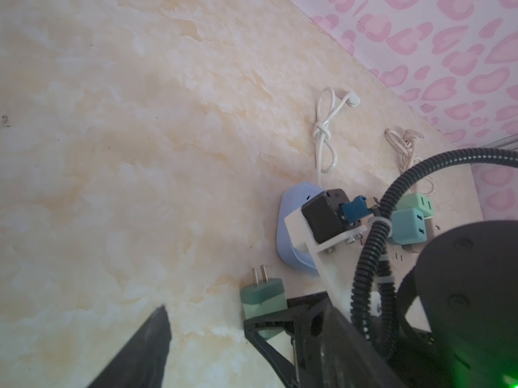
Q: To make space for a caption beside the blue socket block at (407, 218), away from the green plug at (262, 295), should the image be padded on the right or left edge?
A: right
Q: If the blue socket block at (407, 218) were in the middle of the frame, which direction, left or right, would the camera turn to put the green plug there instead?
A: left
